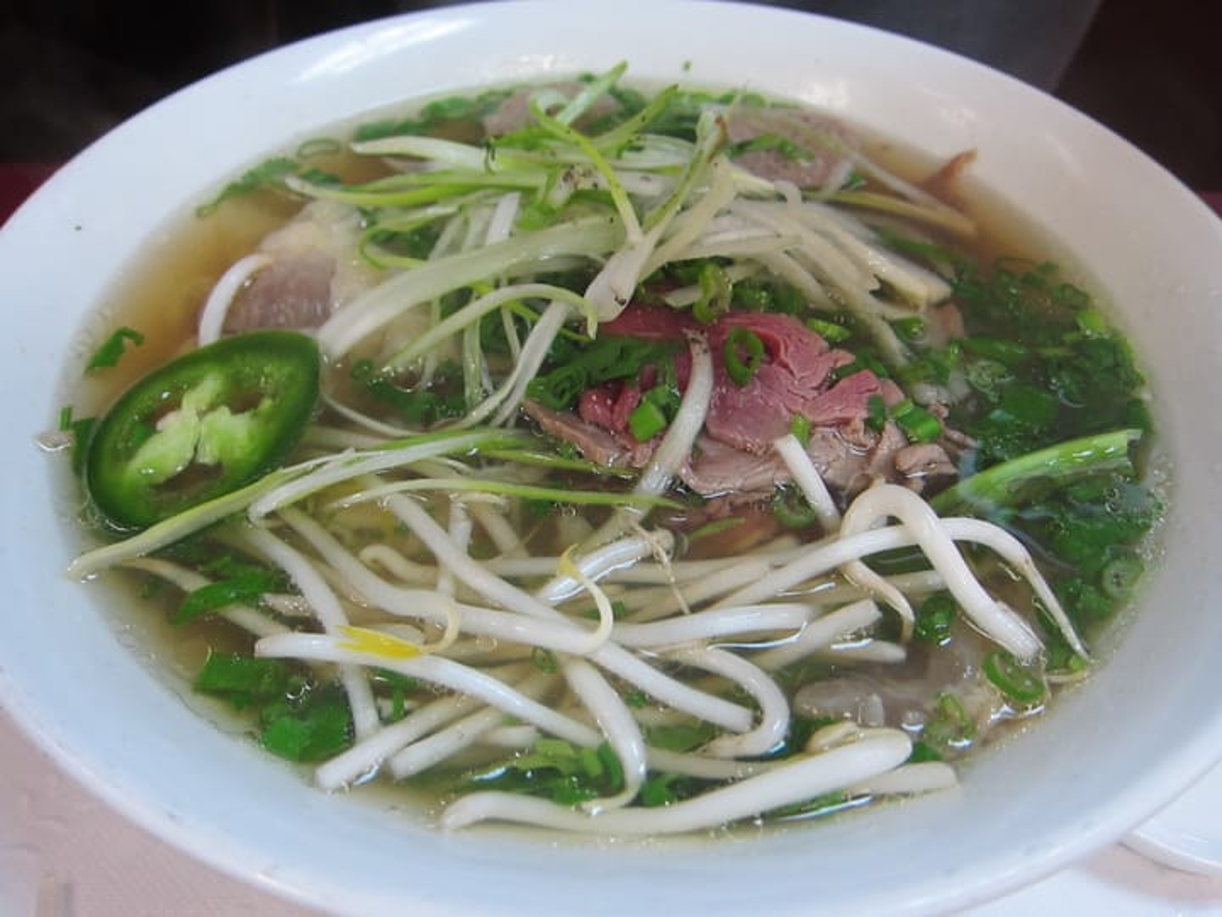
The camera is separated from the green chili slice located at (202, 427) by 0.235 meters.
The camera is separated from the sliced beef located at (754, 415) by 0.241 meters.
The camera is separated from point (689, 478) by 0.237 meters.
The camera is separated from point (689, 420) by 0.239 meters.
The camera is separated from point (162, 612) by 0.220 meters.
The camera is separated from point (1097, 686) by 0.211 meters.
